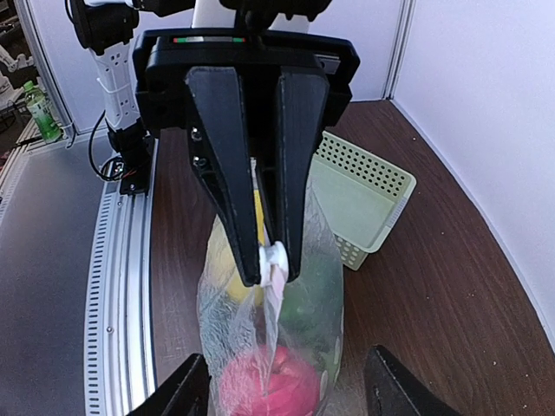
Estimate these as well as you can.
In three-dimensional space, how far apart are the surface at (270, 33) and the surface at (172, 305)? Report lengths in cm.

44.0 cm

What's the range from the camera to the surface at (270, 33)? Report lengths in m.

0.112 m

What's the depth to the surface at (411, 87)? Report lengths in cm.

77.8 cm

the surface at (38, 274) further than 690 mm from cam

No

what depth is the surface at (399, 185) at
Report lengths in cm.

54.9 cm

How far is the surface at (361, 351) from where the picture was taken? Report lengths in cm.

39.9 cm

